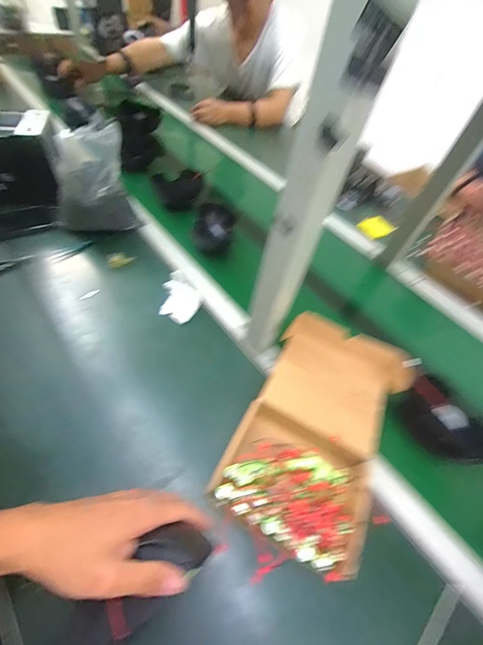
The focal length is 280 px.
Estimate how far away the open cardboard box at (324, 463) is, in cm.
39.0
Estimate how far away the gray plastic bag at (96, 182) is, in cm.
57.2
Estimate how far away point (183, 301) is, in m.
0.494
